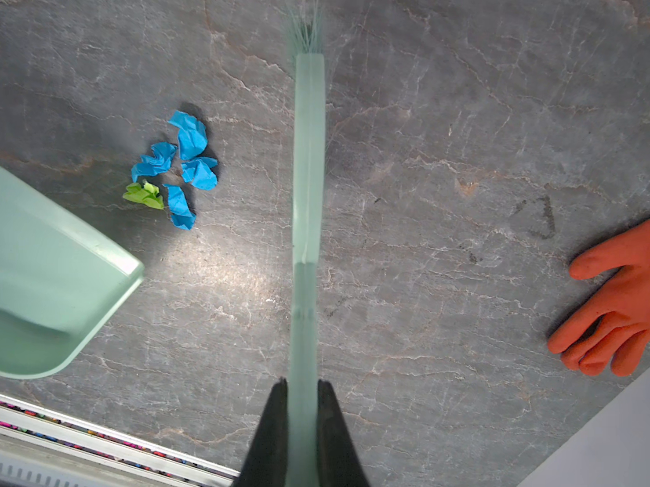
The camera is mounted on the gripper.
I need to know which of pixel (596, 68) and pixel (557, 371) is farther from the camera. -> Pixel (557, 371)
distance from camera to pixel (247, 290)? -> 279 mm
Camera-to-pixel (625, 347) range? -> 333 mm
